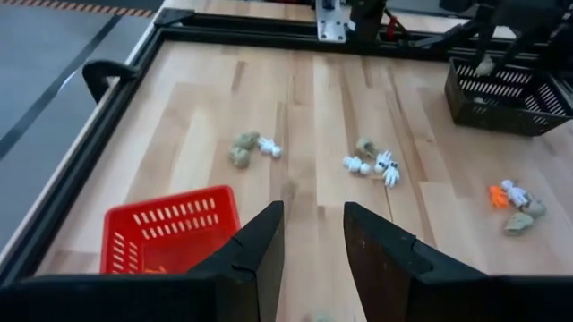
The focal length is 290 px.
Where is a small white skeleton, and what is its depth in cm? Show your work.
Pixel: (353, 164)
Edges: (343, 162), (369, 167)
Span in the image = √((369 - 343)² + (167 - 162)²) = 26 px
True span ≈ 3.3 cm
Depth = focal length · true span / span in the image = 290 · 3.3 / 26 = 36.8 cm
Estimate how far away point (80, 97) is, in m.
1.602
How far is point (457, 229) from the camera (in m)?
0.330
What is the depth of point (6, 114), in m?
1.498
